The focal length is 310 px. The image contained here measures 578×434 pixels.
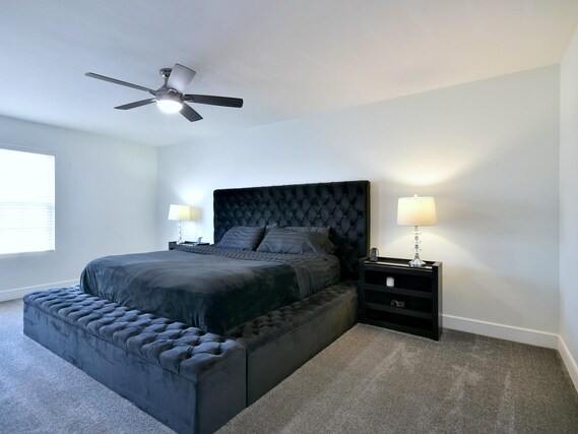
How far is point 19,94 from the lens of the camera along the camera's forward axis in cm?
331

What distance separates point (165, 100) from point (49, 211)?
336 centimetres

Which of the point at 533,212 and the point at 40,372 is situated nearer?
the point at 40,372

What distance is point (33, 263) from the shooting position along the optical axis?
4.39 m

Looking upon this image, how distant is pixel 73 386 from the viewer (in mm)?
2071

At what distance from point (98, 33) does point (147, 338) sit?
7.24 feet

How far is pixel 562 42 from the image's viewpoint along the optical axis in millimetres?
2499

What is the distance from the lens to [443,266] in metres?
3.37

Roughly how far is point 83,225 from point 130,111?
2252 mm

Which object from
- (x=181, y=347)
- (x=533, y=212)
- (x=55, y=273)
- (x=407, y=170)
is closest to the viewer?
(x=181, y=347)

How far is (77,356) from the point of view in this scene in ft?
7.49

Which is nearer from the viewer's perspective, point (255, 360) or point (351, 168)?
point (255, 360)

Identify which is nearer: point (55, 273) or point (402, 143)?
point (402, 143)

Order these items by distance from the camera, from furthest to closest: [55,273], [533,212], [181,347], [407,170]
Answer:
[55,273], [407,170], [533,212], [181,347]

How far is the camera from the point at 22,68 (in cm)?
274

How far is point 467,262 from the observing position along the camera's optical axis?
324cm

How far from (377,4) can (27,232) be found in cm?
520

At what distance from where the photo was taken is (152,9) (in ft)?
6.56

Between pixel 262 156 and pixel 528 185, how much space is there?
10.6 feet

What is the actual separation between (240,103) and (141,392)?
2.30m

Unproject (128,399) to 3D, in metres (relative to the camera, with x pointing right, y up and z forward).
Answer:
(-1.02, -1.16, 1.92)

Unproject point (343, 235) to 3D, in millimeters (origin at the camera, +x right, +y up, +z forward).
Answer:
(673, -227, 3874)

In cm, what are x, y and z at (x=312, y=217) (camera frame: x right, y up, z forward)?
(30, 0, 415)
